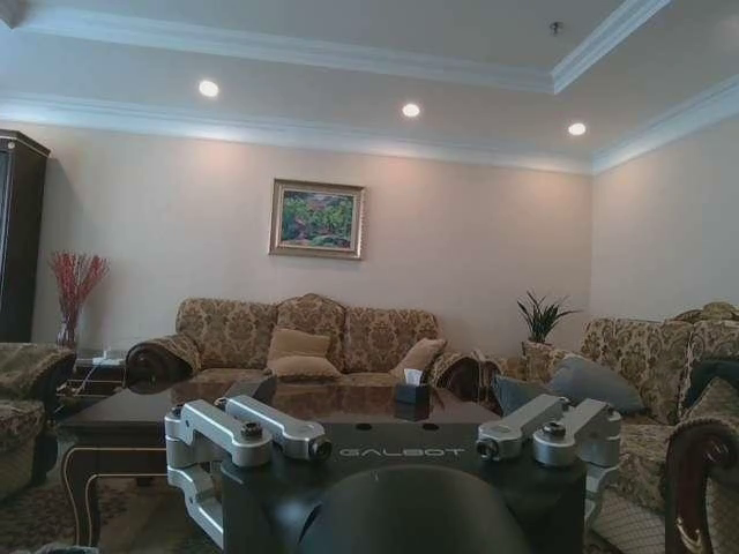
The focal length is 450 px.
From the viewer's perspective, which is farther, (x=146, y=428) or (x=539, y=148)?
(x=539, y=148)

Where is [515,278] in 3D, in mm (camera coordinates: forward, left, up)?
(4170, -1407, 12)

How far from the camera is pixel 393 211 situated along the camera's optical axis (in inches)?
159.54

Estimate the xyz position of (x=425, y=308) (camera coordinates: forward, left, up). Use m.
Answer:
(4.031, -0.554, -0.256)

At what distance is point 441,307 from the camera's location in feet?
13.29

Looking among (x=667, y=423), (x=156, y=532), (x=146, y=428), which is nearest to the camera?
(x=146, y=428)

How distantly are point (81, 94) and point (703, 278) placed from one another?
4.86 metres

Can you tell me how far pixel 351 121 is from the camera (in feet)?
12.79

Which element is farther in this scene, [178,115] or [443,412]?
[178,115]

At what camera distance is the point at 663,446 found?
1.77 metres

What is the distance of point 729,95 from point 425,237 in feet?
7.63

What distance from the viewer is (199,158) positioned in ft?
12.60

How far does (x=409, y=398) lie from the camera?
2.12m

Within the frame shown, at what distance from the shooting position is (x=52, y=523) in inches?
73.63

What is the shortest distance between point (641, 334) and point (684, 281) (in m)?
1.05

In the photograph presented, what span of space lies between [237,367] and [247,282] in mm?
773

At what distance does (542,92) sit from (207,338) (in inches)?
120.45

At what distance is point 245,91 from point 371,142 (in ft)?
3.84

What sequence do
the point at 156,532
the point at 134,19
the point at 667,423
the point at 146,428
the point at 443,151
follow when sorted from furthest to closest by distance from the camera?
the point at 443,151 > the point at 134,19 > the point at 667,423 > the point at 156,532 > the point at 146,428

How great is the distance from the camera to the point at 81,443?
62.54 inches

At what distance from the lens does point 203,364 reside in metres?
3.37

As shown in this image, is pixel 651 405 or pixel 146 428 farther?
pixel 651 405

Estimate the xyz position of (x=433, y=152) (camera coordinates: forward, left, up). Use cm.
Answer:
(414.0, -64.5, 116.7)
